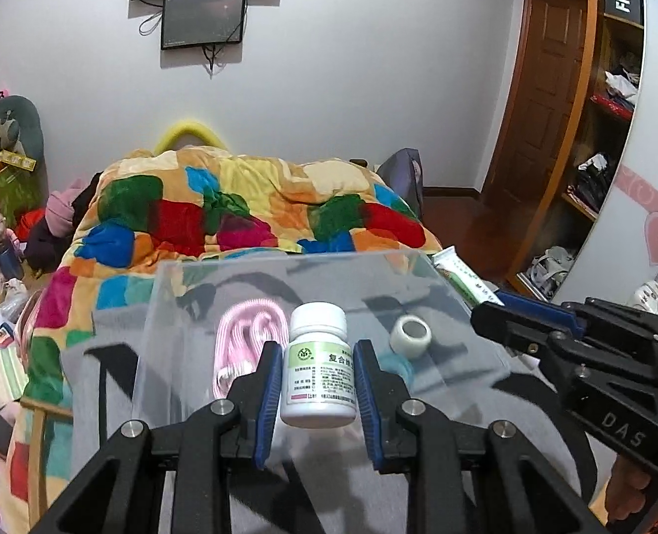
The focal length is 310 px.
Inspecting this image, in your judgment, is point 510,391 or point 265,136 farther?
point 265,136

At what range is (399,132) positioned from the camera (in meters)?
1.83

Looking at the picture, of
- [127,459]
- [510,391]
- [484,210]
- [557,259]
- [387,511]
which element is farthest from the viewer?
[484,210]

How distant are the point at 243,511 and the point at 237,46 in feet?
5.54

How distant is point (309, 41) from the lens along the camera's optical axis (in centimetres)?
128.0

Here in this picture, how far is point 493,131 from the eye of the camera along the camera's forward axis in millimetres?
2008

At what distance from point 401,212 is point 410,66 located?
131.5 cm

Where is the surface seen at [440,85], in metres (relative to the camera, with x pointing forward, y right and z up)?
(1.670, 0.748, 1.213)

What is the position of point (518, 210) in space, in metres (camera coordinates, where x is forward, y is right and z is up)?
(1.951, 1.431, 0.433)

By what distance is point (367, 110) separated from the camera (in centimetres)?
165.4

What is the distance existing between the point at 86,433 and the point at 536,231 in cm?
162.7

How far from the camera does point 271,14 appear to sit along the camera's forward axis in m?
1.12

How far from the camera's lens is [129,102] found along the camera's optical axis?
113.1 cm

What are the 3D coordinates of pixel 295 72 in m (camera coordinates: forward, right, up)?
(1.380, -0.170, 1.042)

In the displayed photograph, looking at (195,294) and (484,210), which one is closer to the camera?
(195,294)

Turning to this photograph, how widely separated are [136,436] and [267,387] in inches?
1.72

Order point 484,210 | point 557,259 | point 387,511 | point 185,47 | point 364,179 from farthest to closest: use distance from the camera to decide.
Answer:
point 484,210
point 557,259
point 185,47
point 364,179
point 387,511

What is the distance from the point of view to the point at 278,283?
280 mm

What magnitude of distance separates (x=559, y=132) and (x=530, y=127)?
10.52 inches

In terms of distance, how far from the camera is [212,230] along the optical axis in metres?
0.68

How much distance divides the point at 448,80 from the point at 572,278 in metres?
1.46

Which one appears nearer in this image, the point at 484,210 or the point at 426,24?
the point at 426,24

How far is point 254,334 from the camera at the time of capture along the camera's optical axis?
256 millimetres
